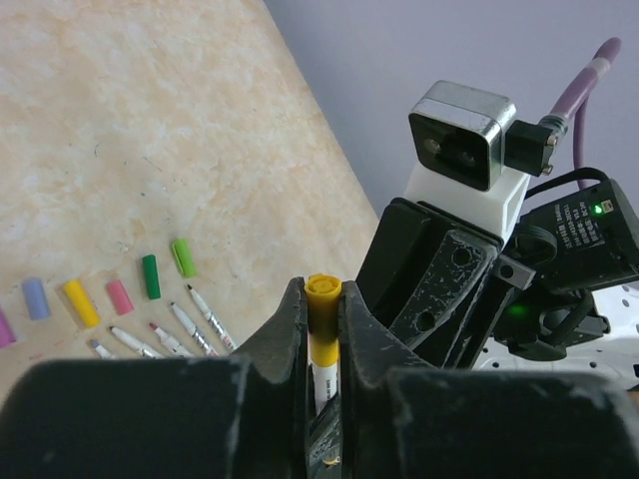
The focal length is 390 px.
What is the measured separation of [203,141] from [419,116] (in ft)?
1.20

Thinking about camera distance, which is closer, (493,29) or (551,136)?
(551,136)

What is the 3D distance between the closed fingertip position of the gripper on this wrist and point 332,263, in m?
0.45

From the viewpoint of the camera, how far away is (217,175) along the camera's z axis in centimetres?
47.9

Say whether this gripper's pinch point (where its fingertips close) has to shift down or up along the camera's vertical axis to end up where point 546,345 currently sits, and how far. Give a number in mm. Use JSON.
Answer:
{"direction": "down", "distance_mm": 57}

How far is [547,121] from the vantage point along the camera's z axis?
0.16m

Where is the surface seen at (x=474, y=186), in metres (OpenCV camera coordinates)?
(0.071, -0.026, 0.185)

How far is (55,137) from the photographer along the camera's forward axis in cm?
34.8

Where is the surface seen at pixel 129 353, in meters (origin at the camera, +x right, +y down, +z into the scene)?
(-0.173, 0.101, 0.342)

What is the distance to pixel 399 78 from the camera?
2.181ft

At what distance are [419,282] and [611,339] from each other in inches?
9.45

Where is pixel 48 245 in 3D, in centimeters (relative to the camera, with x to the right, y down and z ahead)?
(-22.9, 0.5, 32.0)

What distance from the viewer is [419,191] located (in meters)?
0.20

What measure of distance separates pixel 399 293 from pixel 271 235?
348 millimetres

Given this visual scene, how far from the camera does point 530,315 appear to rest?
27.9 centimetres

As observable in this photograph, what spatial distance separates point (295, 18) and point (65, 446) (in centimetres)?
79.4

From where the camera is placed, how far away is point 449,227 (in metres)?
0.18

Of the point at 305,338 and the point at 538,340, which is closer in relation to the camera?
the point at 305,338

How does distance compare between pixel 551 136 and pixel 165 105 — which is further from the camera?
pixel 165 105

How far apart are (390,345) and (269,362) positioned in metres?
0.03

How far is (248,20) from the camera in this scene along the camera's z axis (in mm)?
618

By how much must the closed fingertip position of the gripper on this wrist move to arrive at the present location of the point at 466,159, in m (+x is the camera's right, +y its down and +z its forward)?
(0.063, -0.056, 0.026)

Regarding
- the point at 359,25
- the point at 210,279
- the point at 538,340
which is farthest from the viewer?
the point at 359,25

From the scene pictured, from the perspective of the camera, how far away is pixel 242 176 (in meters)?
0.51

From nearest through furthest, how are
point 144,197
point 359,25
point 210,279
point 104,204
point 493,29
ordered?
point 104,204
point 144,197
point 210,279
point 493,29
point 359,25

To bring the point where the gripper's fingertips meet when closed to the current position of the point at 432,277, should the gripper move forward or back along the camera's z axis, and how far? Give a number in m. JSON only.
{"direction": "forward", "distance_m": 0.026}

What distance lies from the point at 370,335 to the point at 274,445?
0.04 meters
